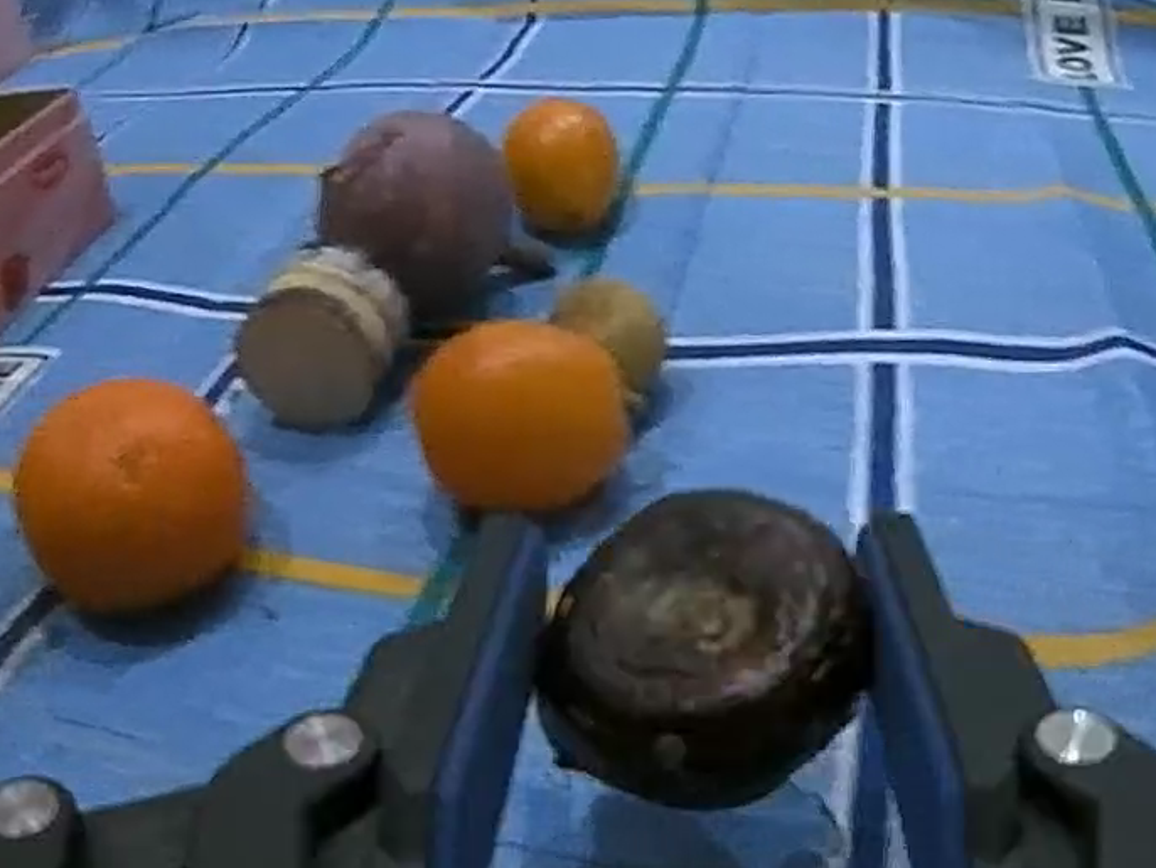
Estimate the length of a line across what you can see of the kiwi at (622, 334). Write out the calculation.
Physical size ≈ 2.7 cm
Opposite edges: (570, 283), (662, 372)
Size in the image = √((662 - 570)² + (372 - 283)²) = 128 px
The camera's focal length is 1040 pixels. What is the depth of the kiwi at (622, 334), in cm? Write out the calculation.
Distance = focal length × physical size / size in the image = 1040 × 2.7 / 128 = 21.9 cm
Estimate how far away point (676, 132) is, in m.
0.339
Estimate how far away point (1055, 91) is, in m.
0.360
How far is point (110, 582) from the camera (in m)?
0.154
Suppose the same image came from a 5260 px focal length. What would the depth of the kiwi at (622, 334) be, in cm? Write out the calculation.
Distance = focal length × physical size / size in the image = 5260 × 2.7 / 128 = 111.0 cm
